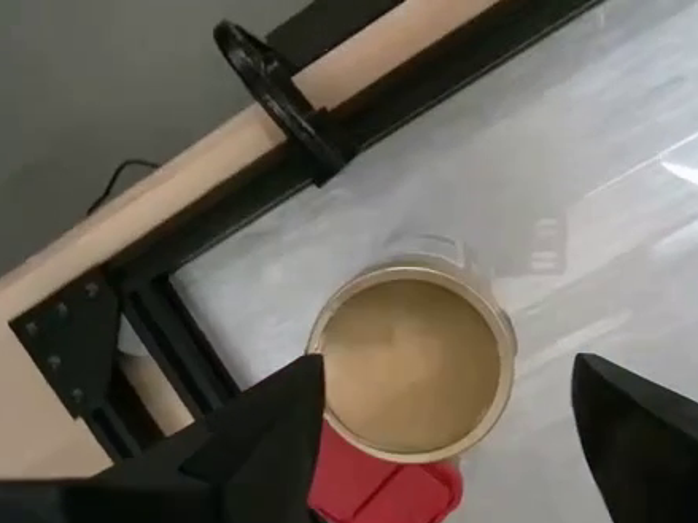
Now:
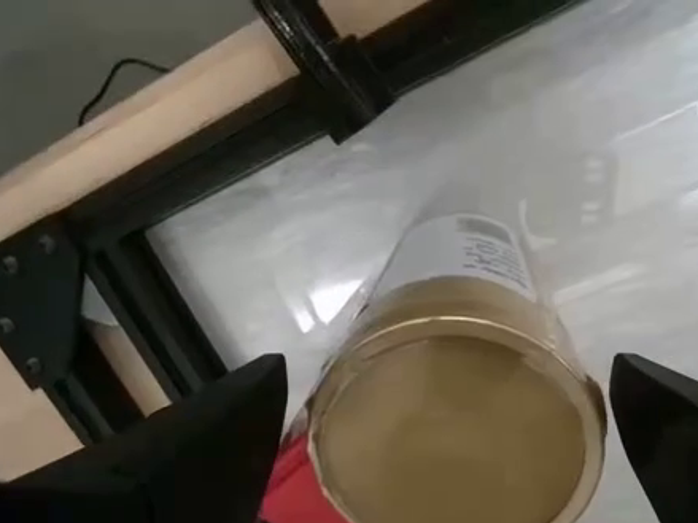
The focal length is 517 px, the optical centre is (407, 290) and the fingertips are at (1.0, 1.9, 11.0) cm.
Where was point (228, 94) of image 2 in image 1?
[233, 160]
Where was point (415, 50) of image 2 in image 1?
[372, 113]
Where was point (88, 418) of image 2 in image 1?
[121, 441]
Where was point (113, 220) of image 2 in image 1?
[145, 265]
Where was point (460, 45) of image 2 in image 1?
[408, 105]
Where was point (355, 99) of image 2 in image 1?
[330, 153]
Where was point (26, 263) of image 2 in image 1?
[73, 308]
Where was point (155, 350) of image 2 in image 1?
[179, 374]
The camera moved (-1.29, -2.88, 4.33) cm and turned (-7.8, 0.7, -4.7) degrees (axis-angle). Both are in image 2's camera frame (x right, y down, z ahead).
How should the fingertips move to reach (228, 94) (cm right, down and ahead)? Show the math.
In image 1: (233, 160)
Lens distortion: small
With the camera's turn undone = (233, 160) rotated by (7.8, -0.7, 4.7) degrees = (232, 66)
Disparity in y = 66 − 94 = -28 px
Pixels from centre = 66 − 290 = -224 px
Depth = (focal length × move down − pixels from centre × move ahead) / disparity = (517 × (-2.88) − (-224) × 4.33) / (-28) = (-1488.96 − (-969.92)) / (-28) = -519.04 / (-28) = 18.5 cm
Right of the camera = (x − centre x) × depth / focal length = (228 − 407) × 18.5 / 517 = -6.4 cm
Down from the camera = (y − centre y) × depth / focal length = (94 − 290) × 18.5 / 517 = -7.0 cm
From the fingertips = (right, down, depth) − fingertips = (-6.4, -7.0, 18.5) − (1.0, 1.9, 11.0) = (-7.4, -8.9, 7.5) cm
Would the fingertips close on that exact spot? no
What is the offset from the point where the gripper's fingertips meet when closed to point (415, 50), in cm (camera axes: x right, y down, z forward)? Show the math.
In image 1: (372, 113)
Lens distortion: small
With the camera's turn undone = (372, 113) rotated by (7.8, -0.7, 4.7) degrees = (382, 27)
Disparity in x = 382 − 415 = -33 px
Pixels from centre = 382 − 407 = -25 px
Depth = (focal length × move right − pixels from centre × move ahead) / disparity = (517 × (-1.29) − (-25) × 4.33) / (-33) = (-666.93 − (-108.25)) / (-33) = -558.68 / (-33) = 16.9 cm
Right of the camera = (x − centre x) × depth / focal length = (415 − 407) × 16.9 / 517 = 0.3 cm
Down from the camera = (y − centre y) × depth / focal length = (50 − 290) × 16.9 / 517 = -7.8 cm
From the fingertips = (right, down, depth) − fingertips = (0.3, -7.8, 16.9) − (1.0, 1.9, 11.0) = (-0.7, -9.7, 5.9) cm
Would the fingertips close on that exact spot? no
